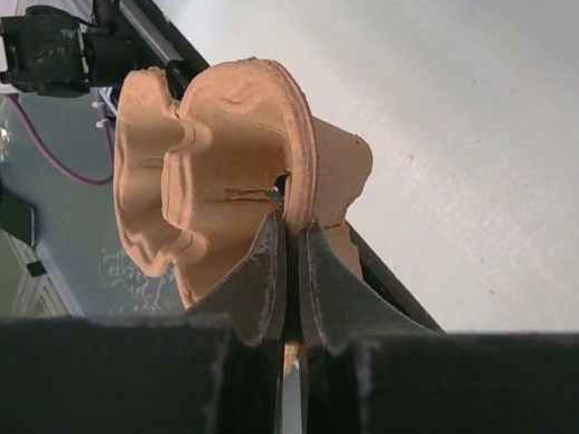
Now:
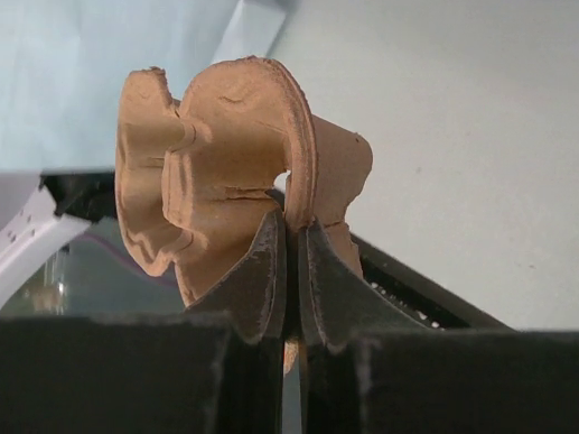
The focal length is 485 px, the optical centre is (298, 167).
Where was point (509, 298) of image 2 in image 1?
[457, 311]
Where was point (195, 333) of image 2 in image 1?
on the gripper
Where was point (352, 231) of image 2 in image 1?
hidden
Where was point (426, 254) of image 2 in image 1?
[390, 240]
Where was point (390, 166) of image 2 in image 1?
[382, 141]
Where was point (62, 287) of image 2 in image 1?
[4, 133]
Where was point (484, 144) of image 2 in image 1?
[490, 157]
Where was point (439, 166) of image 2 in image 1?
[434, 161]
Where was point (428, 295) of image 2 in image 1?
[379, 278]
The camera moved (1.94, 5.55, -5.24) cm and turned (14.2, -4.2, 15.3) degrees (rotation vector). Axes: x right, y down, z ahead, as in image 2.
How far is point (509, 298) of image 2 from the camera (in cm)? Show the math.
Same point in image 1: (457, 311)
Lens distortion: small
With the camera's turn undone = (457, 311) rotated by (-14.2, 4.2, -15.3) degrees = (571, 399)
Disparity in y = 399 - 298 = 101 px
Pixels from centre = 399 - 167 = 232 px
Depth = (focal length * move down - pixels from centre * move ahead) / disparity = (485 * 5.55 - 232 * (-5.24)) / 101 = (2691.75 - (-1215.68)) / 101 = 3907.43 / 101 = 38.7 cm
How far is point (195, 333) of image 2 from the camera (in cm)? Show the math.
Same point in image 1: it moves with the camera, so can't triangulate
Depth by eye ~ 3.3 cm
